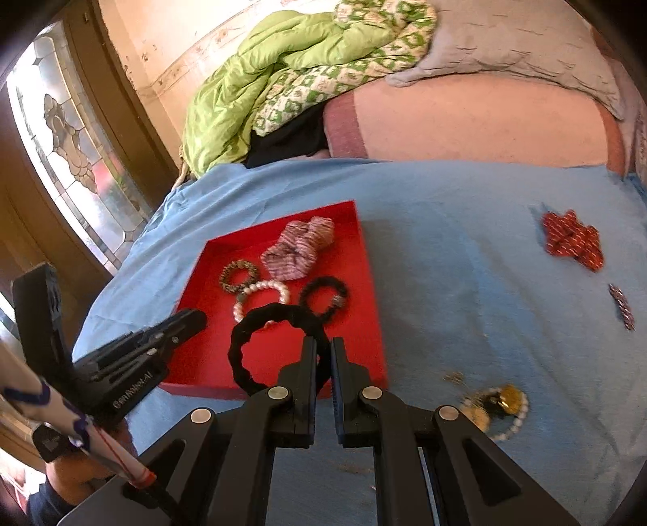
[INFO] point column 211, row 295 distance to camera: 32.1 centimeters
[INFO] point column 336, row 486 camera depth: 13.3 centimeters
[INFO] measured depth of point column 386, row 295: 24.3 centimeters
